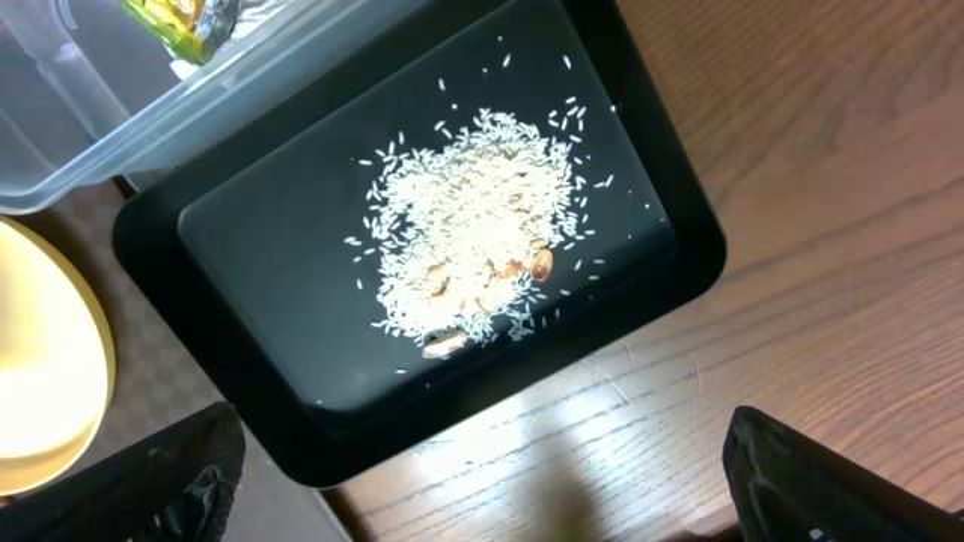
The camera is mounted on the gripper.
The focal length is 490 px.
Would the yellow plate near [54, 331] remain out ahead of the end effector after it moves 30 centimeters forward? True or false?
False
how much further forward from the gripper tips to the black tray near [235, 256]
18.7 centimeters
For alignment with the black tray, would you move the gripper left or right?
Left
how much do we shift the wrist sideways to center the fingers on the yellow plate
25.7 centimeters to the left
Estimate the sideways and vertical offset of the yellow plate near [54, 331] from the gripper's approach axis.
25.7 centimeters to the left, then 8.5 centimeters down
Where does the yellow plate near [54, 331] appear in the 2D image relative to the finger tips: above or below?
Above
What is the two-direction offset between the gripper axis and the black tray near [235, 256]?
14.2 centimeters to the left, then 4.0 centimeters down
